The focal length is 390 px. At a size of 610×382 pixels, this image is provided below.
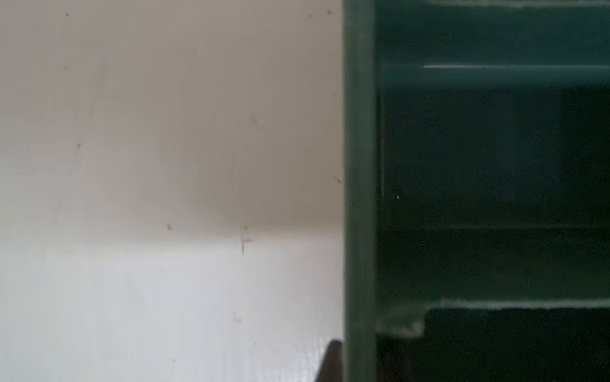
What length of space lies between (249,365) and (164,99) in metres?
0.097

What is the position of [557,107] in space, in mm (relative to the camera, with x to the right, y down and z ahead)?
(96, -29, 133)

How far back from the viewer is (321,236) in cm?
15.0

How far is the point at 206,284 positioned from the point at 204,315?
1.1cm

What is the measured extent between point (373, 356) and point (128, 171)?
0.121 metres

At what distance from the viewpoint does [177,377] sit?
0.531 ft

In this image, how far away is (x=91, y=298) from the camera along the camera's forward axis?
0.529ft

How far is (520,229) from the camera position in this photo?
5.47 inches

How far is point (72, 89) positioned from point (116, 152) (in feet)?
0.087

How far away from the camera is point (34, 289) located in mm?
163

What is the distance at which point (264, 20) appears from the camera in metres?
0.142

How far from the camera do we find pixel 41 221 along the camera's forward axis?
16.0 centimetres

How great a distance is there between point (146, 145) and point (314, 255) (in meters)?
0.072

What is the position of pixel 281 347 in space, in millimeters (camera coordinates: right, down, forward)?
(-7, 53, 157)

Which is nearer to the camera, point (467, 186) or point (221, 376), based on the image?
point (467, 186)

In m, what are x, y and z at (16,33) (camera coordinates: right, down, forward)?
(-0.102, -0.055, 0.153)

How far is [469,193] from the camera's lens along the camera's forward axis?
140 mm

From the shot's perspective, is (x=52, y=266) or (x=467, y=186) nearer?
(x=467, y=186)

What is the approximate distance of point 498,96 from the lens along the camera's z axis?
5.30 inches

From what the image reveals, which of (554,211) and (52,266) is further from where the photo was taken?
(52,266)

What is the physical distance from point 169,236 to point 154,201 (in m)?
0.013
